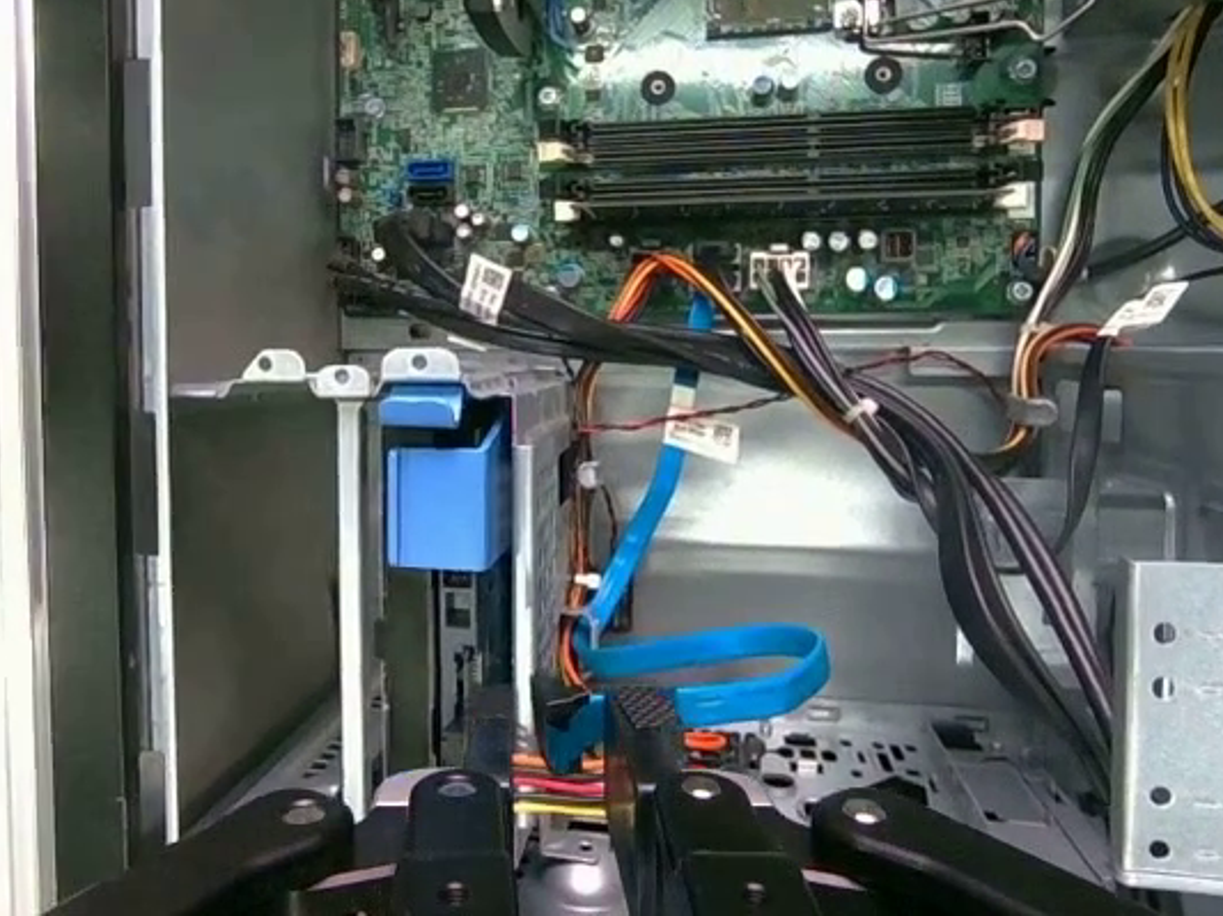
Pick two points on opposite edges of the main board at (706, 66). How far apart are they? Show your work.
Physical size ≈ 24.5 cm
Endpoints: (340, 66), (1045, 66)
Size in the image = 1045 - 340 = 705 px
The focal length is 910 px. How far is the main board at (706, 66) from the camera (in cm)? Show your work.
Depth = focal length · physical size / size in the image = 910 · 24.5 / 705 = 31.6 cm
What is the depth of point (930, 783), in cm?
29.0
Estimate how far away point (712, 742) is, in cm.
30.3
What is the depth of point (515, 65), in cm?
33.3
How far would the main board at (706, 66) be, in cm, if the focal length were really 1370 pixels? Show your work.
Depth = focal length · physical size / size in the image = 1370 · 24.5 / 705 = 47.6 cm
